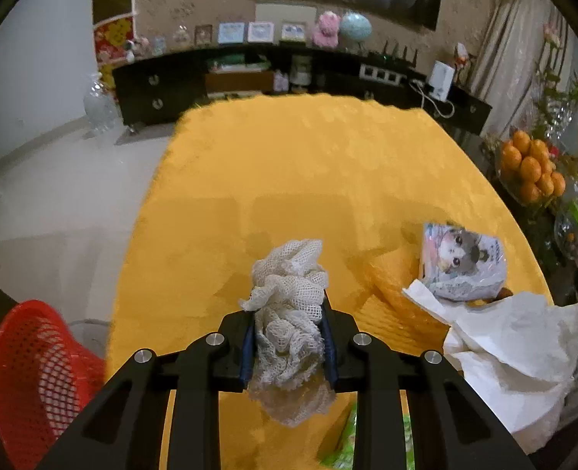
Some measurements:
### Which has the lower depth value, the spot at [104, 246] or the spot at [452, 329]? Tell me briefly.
The nearer one is the spot at [452, 329].

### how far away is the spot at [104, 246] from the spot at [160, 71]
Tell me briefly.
86.8 cm

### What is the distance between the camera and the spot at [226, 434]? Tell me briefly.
I'd estimate 10.1 cm.

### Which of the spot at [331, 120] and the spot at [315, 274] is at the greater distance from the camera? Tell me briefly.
The spot at [331, 120] is farther.

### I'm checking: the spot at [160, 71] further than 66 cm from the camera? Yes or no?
yes

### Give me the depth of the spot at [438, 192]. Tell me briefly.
27.3 cm, roughly.

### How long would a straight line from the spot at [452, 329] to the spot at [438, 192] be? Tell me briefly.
~22.9 cm

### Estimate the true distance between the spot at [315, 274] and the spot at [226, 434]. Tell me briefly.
Approximately 11.2 cm.

